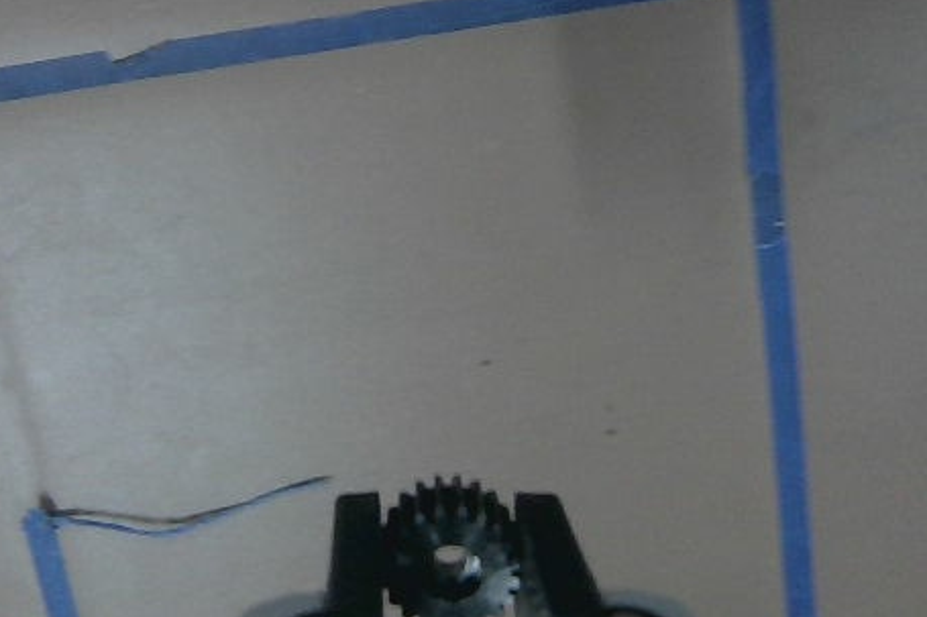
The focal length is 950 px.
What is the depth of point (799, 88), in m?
0.29
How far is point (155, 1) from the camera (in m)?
0.28
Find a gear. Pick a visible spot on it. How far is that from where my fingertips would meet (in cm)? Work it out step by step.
Where the fingertips would meet: pixel (446, 554), depth ≈ 16.0 cm
Gear: pixel (451, 538), depth ≈ 14.1 cm
Forward = object depth - fingertip depth = 14.1 - 16.0 = -1.9 cm
Right of the fingertips ≈ -0.1 cm
Down from the fingertips ≈ -0.9 cm
Straight-line distance = sqrt(forward^2 + right^2 + down^2) = sqrt((-1.9)^2 + (-0.1)^2 + (-0.9)^2) = 2.1 cm
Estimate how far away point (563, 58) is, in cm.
28.4
